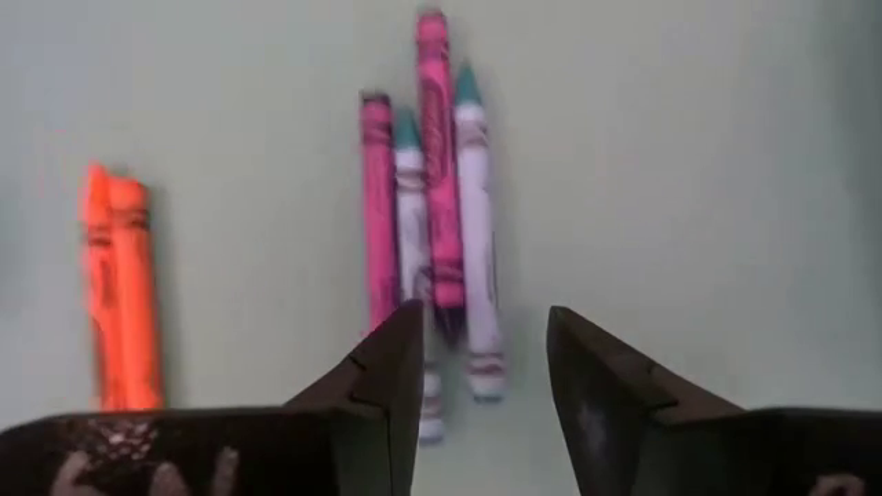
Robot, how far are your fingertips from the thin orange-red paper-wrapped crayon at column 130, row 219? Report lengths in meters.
It's 0.106 meters.
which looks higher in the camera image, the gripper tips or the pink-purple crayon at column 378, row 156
The pink-purple crayon at column 378, row 156 is higher in the camera image.
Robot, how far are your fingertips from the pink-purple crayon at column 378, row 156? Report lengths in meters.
It's 0.053 meters.
